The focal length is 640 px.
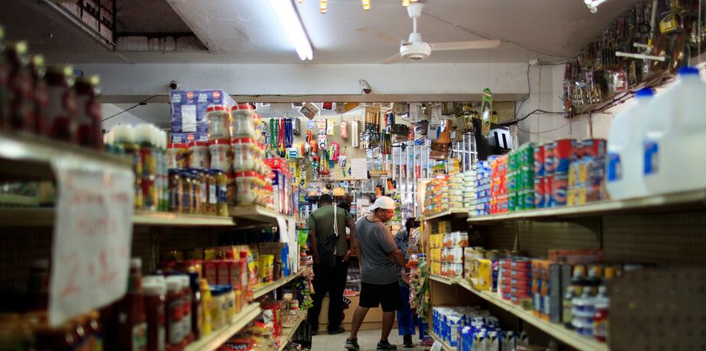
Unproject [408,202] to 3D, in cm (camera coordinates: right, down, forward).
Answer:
(96, 47, 1099)

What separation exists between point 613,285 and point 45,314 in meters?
1.56

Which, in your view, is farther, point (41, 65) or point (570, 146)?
point (570, 146)

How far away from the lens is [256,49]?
7.30m

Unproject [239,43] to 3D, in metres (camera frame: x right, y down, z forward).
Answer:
(-1.25, -1.45, 7.05)

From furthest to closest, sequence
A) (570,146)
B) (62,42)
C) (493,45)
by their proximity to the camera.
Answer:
(62,42), (493,45), (570,146)

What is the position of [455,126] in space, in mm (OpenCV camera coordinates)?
(1520, -723, 9398)

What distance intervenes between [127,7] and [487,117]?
4108 millimetres

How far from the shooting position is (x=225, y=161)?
342 centimetres

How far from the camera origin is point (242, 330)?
4171mm

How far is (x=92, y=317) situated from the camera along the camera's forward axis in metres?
1.68

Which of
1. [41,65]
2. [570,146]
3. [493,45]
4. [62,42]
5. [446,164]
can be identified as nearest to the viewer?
[41,65]

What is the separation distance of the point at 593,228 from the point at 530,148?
2.11 feet

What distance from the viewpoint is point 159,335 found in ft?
6.41

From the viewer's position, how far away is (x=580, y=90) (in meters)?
7.10

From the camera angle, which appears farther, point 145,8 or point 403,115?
point 403,115

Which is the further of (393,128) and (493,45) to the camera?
(393,128)

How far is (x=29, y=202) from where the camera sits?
2.05m

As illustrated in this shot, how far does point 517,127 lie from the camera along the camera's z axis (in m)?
8.32

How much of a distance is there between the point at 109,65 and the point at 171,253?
5310mm

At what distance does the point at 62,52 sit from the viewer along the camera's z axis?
742cm

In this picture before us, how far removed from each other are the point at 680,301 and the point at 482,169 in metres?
2.67

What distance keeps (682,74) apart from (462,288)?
4552mm
